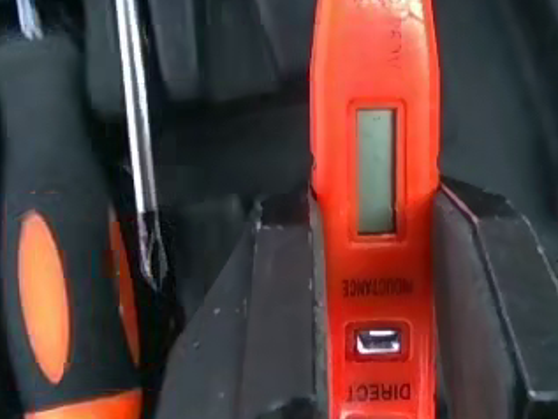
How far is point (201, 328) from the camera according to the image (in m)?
0.070

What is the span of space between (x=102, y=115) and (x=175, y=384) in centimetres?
9.1

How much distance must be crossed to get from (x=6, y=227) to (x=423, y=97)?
0.087 m

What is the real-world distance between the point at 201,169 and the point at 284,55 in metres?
0.028

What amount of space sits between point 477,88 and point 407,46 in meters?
0.057

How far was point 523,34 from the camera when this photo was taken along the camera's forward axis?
137mm

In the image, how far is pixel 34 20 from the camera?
148 mm

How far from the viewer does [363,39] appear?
0.287 feet

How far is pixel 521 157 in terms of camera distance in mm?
134

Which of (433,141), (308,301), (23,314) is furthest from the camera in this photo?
(23,314)

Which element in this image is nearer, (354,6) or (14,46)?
(354,6)

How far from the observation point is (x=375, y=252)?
0.092 m

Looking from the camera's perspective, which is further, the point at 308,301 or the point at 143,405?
the point at 143,405

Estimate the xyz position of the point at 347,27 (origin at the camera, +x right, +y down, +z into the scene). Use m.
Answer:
(0.009, -0.024, 0.088)

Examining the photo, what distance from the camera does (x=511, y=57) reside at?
137mm

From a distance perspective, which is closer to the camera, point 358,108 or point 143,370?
point 358,108

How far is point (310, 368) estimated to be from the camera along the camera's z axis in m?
0.061

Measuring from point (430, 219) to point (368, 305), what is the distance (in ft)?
0.047

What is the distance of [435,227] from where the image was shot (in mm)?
90

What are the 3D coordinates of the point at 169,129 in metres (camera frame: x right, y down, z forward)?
(-0.022, -0.017, 0.144)

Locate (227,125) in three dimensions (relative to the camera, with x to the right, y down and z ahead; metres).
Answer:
(-0.010, -0.017, 0.143)

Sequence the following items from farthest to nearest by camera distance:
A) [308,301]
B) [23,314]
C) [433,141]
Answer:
[23,314], [433,141], [308,301]

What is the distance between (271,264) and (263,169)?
0.212ft
